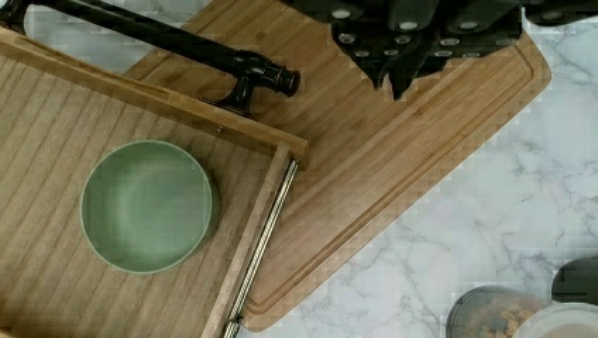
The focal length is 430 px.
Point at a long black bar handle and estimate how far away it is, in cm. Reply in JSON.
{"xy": [175, 38], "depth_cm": 38.2}
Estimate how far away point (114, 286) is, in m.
0.423
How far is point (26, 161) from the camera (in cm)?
44.0
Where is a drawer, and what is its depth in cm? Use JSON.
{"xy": [43, 141], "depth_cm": 44.2}
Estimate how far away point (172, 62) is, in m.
0.457
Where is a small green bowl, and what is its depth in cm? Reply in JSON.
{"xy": [147, 204], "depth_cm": 42.8}
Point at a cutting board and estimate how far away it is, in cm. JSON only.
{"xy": [394, 162], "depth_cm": 43.6}
